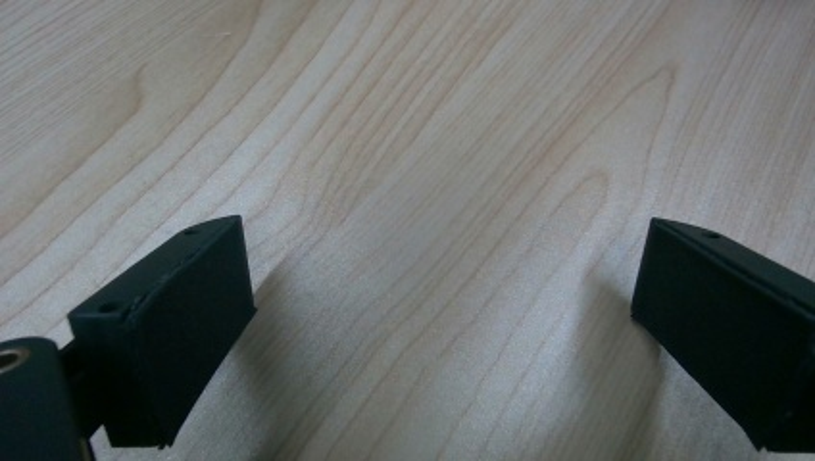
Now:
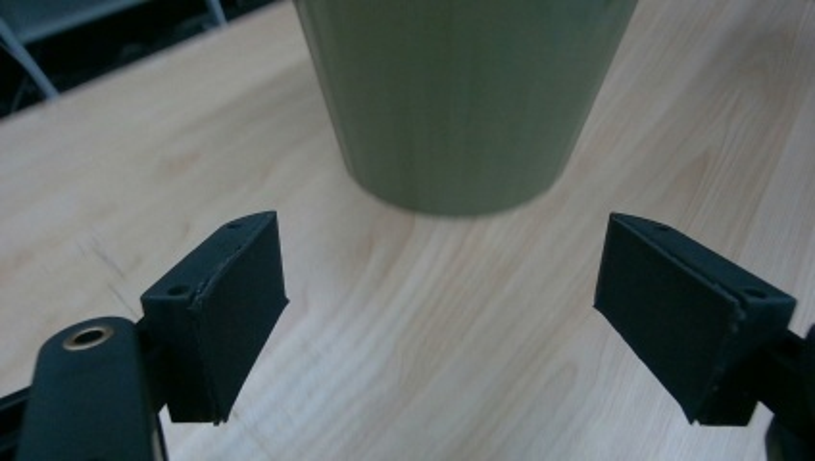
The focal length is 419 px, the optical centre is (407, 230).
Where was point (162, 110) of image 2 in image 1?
out of view
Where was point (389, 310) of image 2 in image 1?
[285, 101]
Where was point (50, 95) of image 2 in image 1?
out of view
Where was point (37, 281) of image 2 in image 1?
out of view
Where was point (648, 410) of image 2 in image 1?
hidden
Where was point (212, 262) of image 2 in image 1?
on the gripper
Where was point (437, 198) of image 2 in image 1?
out of view
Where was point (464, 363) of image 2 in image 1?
[416, 179]
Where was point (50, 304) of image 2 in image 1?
out of view
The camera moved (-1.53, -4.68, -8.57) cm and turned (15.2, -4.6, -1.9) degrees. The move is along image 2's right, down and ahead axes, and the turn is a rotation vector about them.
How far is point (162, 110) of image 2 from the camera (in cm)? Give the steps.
Same point in image 1: out of view, so can't triangulate
Depth by eye: about 35.7 cm
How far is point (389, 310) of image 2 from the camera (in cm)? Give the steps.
Same point in image 1: (285, 101)
Lens distortion: small
With the camera's turn undone = (285, 101) rotated by (-15.2, 4.6, 1.9) degrees = (328, 214)
Parallax in y = 214 - 310 = -96 px
Pixels from centre = 214 - 230 = -16 px
Depth = (focal length * move down - pixels from centre * move ahead) / parallax = (419 * (-4.68) - (-16) * (-8.57)) / (-96) = (-1960.92 - 137.12) / (-96) = -2098.04 / (-96) = 21.9 cm
